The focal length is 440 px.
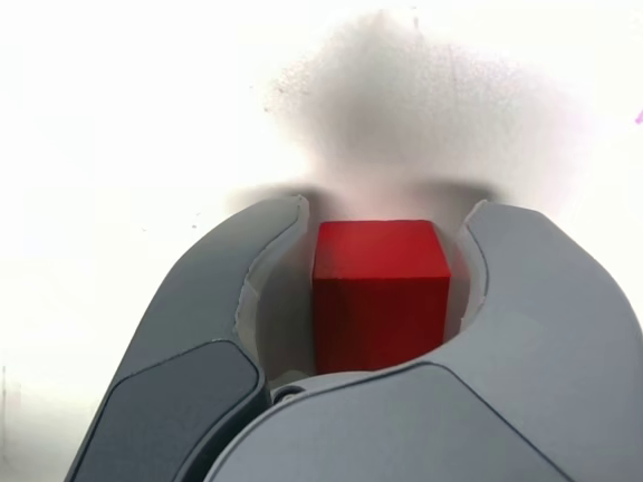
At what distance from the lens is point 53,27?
13.4cm

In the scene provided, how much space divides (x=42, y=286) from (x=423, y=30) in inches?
6.90

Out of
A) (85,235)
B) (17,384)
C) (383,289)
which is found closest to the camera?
(383,289)

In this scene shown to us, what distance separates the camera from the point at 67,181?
0.156 metres

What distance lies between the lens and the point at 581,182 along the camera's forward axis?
0.146 m

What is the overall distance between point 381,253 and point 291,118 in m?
0.053

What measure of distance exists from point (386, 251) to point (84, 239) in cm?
11.8

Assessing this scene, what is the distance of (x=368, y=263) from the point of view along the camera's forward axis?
0.127 m

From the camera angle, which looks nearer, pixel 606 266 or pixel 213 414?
pixel 213 414

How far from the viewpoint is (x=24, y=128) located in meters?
0.148

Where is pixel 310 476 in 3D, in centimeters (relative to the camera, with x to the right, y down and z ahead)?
(-0.1, 2.8, 5.1)

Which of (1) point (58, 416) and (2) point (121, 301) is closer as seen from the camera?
(2) point (121, 301)

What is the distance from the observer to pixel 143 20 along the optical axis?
131 millimetres

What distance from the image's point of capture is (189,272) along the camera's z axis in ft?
0.303

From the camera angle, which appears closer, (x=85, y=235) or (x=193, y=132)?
(x=193, y=132)

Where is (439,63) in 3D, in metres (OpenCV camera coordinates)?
(0.035, -0.054, 0.132)

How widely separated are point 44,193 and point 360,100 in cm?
12.1

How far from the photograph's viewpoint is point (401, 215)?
155mm

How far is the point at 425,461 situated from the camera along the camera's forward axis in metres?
0.052

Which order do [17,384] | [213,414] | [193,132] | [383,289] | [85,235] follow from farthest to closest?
1. [17,384]
2. [85,235]
3. [193,132]
4. [383,289]
5. [213,414]

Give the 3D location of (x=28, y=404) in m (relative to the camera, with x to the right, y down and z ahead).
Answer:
(-0.147, 0.082, 0.211)

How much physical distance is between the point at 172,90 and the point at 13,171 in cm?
7.1

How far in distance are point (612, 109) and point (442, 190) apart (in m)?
0.055
